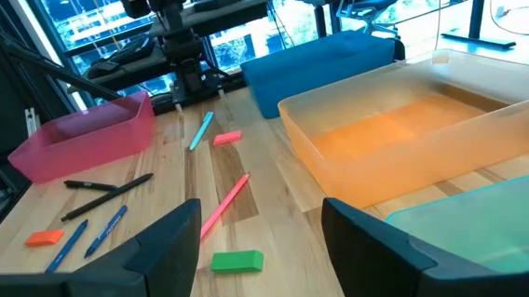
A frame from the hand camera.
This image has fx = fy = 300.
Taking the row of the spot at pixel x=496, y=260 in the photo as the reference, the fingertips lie above it.
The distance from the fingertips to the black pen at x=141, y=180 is 399 mm.
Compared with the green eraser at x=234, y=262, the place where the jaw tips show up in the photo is higher.
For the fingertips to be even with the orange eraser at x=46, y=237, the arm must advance 245 mm.
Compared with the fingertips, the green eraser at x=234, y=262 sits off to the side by 14 mm to the left.
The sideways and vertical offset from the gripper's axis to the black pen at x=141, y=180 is 163 mm to the left and 143 mm down.
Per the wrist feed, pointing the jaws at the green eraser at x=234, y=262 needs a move down.
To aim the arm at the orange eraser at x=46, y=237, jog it 271 mm to the left and 188 mm down.
